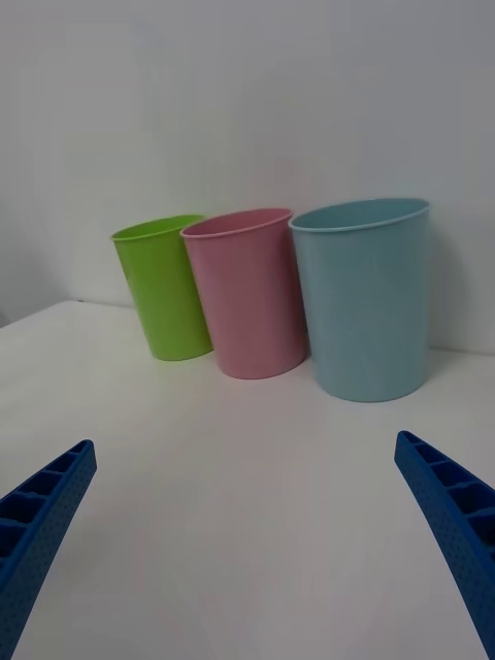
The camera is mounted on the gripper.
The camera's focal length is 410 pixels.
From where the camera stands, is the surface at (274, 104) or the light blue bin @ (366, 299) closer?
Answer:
the light blue bin @ (366, 299)
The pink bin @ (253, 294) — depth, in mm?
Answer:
547 millimeters
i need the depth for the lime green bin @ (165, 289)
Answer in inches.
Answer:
25.6 inches
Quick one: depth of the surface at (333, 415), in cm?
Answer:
49.7 centimeters
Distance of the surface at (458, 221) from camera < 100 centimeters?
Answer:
yep
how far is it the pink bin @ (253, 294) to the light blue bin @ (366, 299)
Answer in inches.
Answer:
6.3 inches
